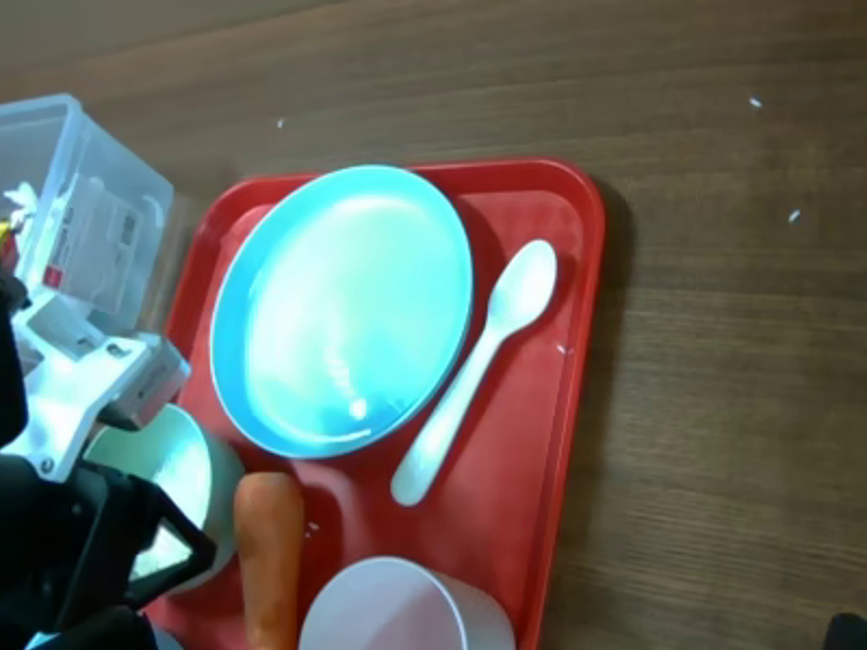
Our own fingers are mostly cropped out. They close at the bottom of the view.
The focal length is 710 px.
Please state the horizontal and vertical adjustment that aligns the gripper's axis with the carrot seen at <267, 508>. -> Left by 116 mm, down by 145 mm.
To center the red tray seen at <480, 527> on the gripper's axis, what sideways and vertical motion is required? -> Left by 2 mm, down by 145 mm.
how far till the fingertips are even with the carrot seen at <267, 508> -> Approx. 245 mm.
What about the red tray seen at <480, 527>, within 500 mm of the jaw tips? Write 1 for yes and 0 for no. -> 1
